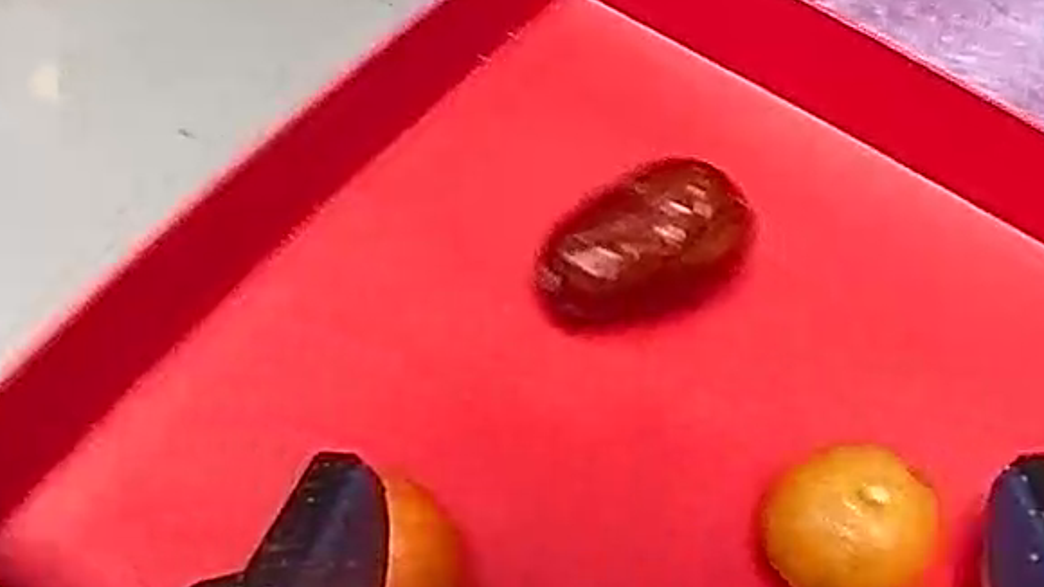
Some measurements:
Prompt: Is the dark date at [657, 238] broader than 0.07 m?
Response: No.

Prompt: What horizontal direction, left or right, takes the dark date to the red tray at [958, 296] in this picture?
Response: Right.

